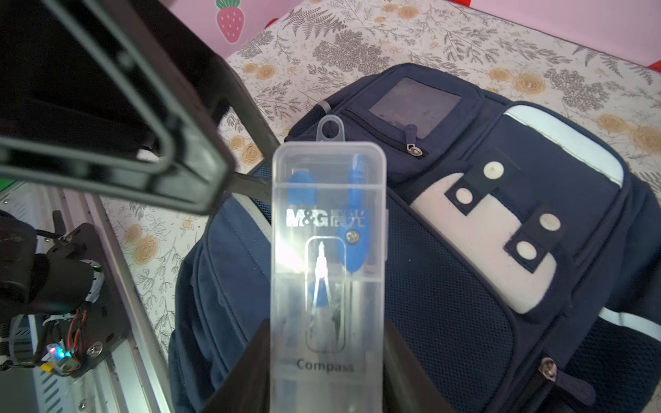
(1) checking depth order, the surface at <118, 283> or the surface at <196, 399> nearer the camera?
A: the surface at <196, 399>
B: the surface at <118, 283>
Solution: A
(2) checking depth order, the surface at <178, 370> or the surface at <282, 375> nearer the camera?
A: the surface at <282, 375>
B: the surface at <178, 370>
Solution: A
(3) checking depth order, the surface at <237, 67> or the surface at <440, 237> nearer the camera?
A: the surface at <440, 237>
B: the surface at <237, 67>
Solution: A
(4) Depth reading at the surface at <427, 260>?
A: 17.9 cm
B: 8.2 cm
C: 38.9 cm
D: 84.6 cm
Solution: A
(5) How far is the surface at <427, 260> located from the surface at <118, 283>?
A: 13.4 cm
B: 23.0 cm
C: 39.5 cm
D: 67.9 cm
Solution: C
